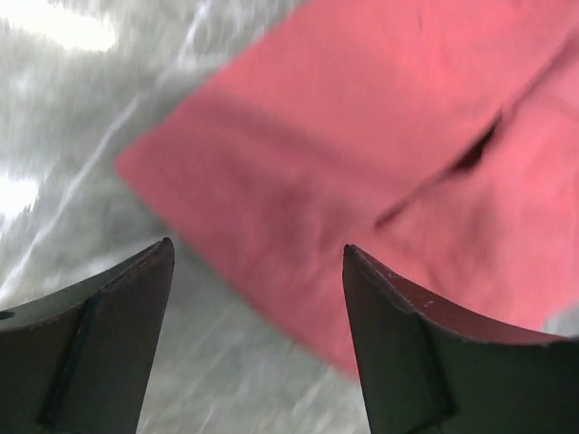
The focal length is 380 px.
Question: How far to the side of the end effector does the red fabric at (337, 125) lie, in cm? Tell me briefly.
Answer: Roughly 3.6 cm right.

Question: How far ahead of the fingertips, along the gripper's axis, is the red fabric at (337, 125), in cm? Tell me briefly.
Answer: Still 6.3 cm.

